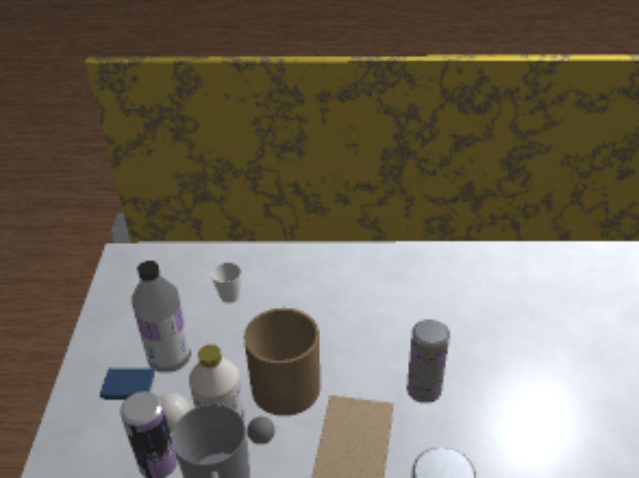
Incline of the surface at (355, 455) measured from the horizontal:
0 degrees
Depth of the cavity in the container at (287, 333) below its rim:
11.6 cm
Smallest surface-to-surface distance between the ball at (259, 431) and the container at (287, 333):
2.4 cm
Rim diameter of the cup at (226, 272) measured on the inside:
4.8 cm
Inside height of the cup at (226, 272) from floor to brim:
5.0 cm
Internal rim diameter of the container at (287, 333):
9.8 cm
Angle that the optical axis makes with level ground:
39 degrees
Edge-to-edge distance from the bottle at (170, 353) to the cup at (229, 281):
10.0 cm
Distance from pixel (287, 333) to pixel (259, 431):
16.1 cm
